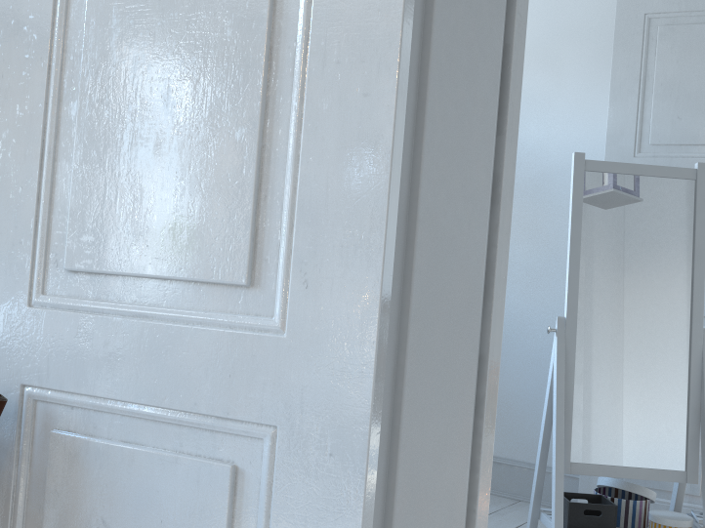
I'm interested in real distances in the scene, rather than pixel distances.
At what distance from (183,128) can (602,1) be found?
342 cm

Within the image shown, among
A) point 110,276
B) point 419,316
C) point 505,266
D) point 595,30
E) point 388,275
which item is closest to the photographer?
point 388,275

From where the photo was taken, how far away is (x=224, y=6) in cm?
112

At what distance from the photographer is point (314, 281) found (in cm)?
105

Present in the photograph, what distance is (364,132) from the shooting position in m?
1.03

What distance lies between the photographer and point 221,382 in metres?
1.10

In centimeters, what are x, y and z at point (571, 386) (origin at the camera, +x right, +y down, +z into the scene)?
(77, 43, 304)

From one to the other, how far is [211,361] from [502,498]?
3.30m

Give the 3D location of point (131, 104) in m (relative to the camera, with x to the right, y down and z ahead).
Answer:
(-0.30, -0.22, 1.18)

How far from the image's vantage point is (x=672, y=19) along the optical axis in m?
3.76

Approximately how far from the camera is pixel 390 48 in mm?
1027

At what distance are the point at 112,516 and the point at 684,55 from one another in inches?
131

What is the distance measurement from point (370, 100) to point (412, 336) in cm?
30

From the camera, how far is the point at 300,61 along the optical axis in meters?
1.08

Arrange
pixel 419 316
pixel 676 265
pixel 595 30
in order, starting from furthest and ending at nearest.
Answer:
pixel 595 30 > pixel 676 265 > pixel 419 316

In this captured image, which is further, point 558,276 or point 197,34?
point 558,276

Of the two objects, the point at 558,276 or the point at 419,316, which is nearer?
the point at 419,316

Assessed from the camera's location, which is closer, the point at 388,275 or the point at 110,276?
the point at 388,275

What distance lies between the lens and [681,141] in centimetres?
371

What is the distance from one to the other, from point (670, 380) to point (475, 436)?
2.01 meters

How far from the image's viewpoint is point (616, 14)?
385cm

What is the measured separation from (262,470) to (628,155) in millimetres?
3107

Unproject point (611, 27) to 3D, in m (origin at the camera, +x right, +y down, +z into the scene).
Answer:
(1.20, -1.09, 4.05)
